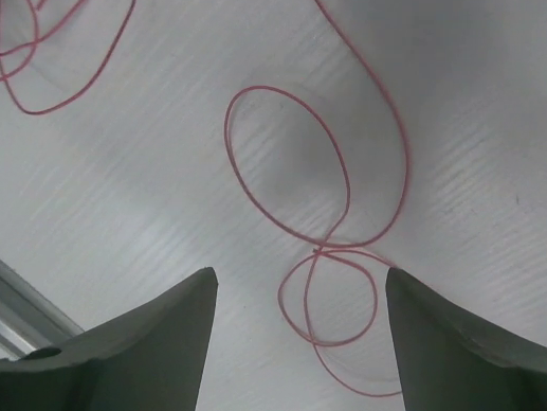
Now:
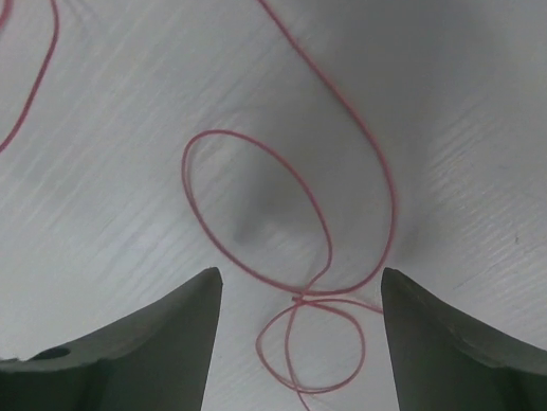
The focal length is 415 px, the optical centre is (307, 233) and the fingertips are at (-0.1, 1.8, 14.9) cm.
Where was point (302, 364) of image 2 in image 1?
[318, 316]
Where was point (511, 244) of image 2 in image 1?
[512, 204]
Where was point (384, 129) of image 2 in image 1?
[403, 93]
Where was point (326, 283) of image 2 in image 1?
[344, 235]
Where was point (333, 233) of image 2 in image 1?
[354, 188]
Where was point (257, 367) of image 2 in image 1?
[278, 317]
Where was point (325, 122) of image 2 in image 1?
[352, 84]
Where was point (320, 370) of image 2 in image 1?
[335, 322]
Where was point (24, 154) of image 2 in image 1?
[92, 109]
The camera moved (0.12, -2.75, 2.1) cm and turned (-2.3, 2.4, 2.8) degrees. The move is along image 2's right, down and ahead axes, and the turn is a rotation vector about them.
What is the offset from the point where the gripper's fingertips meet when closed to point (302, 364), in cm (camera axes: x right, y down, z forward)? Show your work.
Same point in image 1: (318, 316)
Lens distortion: small
Corrected for the turn = (318, 316) rotated by (2.3, -2.4, -2.8) degrees = (304, 299)
Disparity in y = 299 - 364 = -65 px
Pixels from centre = 299 - 233 = 66 px
Depth = (focal length * move down - pixels from centre * move ahead) / disparity = (415 * (-2.75) - 66 * 2.1) / (-65) = (-1141.25 - 138.6) / (-65) = -1279.85 / (-65) = 19.7 cm
Right of the camera = (x - centre x) * depth / focal length = (302 - 307) * 19.7 / 415 = -0.2 cm
Down from the camera = (y - centre y) * depth / focal length = (364 - 233) * 19.7 / 415 = 6.2 cm
Offset = (right, down, depth) - fingertips = (-0.2, 6.2, 19.7) - (-0.1, 1.8, 14.9) = (-0.1, 4.4, 4.8) cm
Between the fingers? no
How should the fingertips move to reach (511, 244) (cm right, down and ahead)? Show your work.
Same point in image 1: (512, 204)
Lens distortion: small
Corrected for the turn = (512, 204) rotated by (2.3, -2.4, -2.8) degrees = (490, 179)
Disparity in y = 179 - 244 = -65 px
Pixels from centre = 179 - 233 = -54 px
Depth = (focal length * move down - pixels from centre * move ahead) / disparity = (415 * (-2.75) - (-54) * 2.1) / (-65) = (-1141.25 - (-113.4)) / (-65) = -1027.85 / (-65) = 15.8 cm
Right of the camera = (x - centre x) * depth / focal length = (511 - 307) * 15.8 / 415 = 7.8 cm
Down from the camera = (y - centre y) * depth / focal length = (244 - 233) * 15.8 / 415 = 0.4 cm
Offset = (right, down, depth) - fingertips = (7.8, 0.4, 15.8) - (-0.1, 1.8, 14.9) = (7.9, -1.4, 0.9) cm
Between the fingers? no
